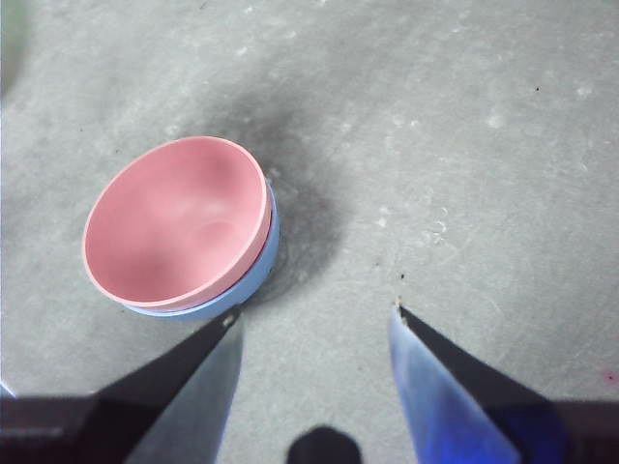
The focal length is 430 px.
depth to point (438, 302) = 352 mm.
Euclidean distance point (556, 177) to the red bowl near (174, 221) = 345 mm.
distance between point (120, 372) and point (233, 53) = 395 mm.
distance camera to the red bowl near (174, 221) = 408 mm.
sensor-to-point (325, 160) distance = 444 mm.
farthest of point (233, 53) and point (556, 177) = Point (233, 53).
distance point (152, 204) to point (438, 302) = 262 mm.
